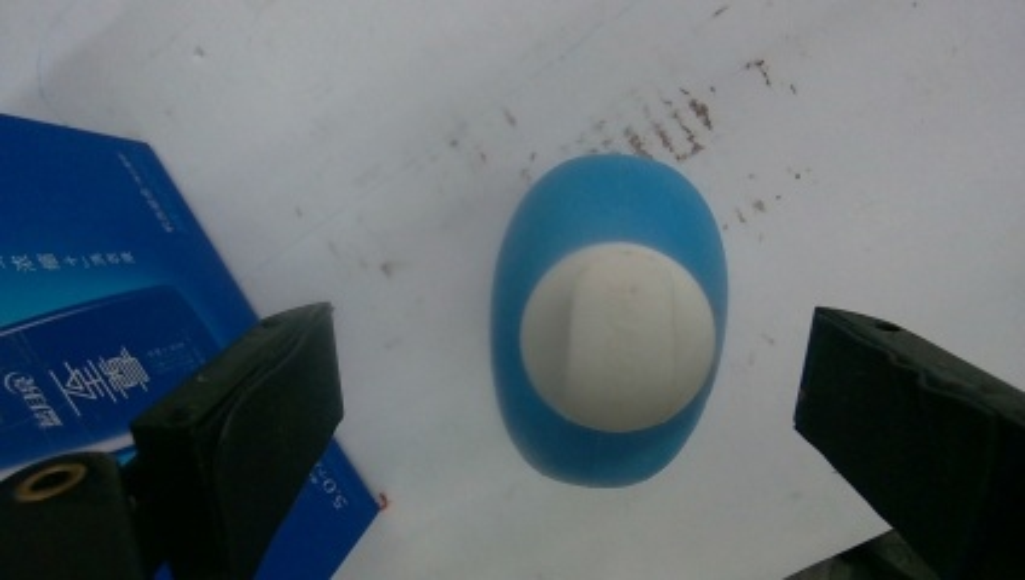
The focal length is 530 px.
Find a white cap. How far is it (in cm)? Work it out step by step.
Position in the image: (620, 334)
Opposite edges: (520, 337), (714, 337)
Apparent size = 714 - 520 = 194 px
True size ≈ 3.2 cm
Distance from the camera = focal length * true size / apparent size = 530 * 3.2 / 194 = 8.7 cm
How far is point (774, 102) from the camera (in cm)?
25.5
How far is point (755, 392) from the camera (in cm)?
27.4
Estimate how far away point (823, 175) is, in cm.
25.7
